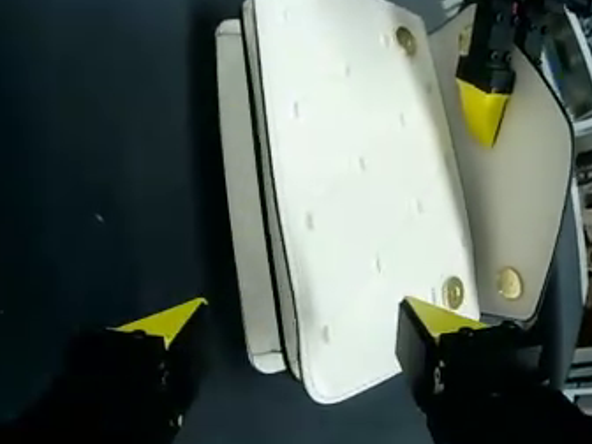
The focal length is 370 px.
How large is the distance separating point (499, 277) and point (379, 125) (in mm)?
115

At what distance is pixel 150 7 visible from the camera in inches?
6.27

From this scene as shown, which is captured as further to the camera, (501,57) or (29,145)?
(501,57)

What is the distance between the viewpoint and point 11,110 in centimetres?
11.3

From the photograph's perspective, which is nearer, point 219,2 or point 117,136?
point 117,136

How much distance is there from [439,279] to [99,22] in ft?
0.72

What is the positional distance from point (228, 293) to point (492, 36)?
0.18 meters

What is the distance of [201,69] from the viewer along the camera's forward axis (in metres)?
0.18

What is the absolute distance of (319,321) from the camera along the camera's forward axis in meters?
0.14

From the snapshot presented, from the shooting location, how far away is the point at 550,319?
858mm

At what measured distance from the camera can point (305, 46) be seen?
0.505ft

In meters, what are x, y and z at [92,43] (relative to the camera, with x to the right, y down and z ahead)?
(-0.095, -0.078, 0.138)

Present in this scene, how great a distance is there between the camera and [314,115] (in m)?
0.15

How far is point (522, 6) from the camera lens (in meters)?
0.15

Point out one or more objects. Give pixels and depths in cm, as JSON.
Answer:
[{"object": "bag", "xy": [353, 166], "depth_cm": 16.3}]

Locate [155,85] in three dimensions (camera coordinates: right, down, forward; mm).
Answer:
(-68, -63, 160)

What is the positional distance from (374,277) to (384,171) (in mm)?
51

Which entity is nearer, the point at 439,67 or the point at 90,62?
the point at 90,62
